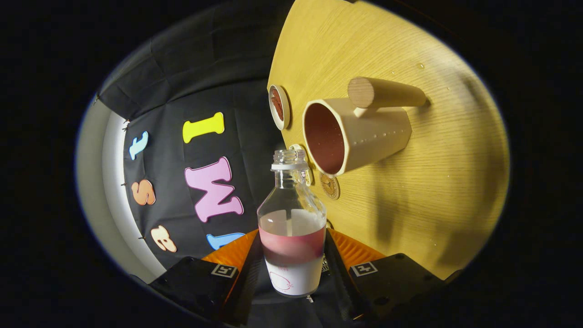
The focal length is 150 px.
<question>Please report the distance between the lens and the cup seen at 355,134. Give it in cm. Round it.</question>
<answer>11 centimetres.</answer>
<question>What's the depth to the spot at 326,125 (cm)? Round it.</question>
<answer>17 centimetres.</answer>
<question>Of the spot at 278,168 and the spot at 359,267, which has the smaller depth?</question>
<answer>The spot at 359,267.</answer>
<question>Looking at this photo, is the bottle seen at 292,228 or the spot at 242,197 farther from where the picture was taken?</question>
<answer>The spot at 242,197.</answer>
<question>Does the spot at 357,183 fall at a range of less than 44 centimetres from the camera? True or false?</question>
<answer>True.</answer>
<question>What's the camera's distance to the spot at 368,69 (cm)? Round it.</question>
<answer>17 centimetres.</answer>
